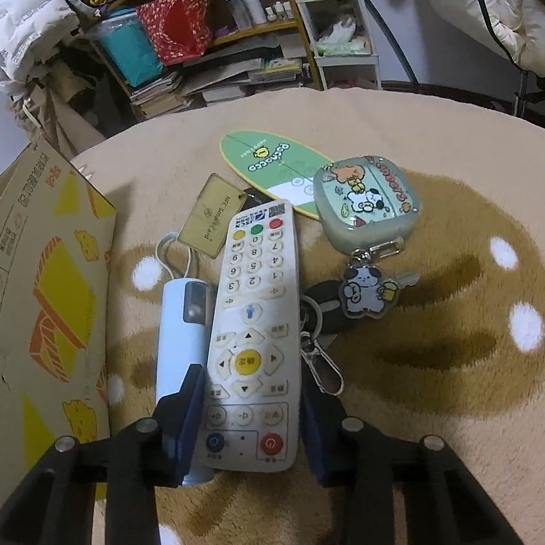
(1) what depth is the slim white remote at
Use cm.
Solution: 11.6
(2) The slim white remote — how wide is it in reality? Use cm.
Solution: 3.9
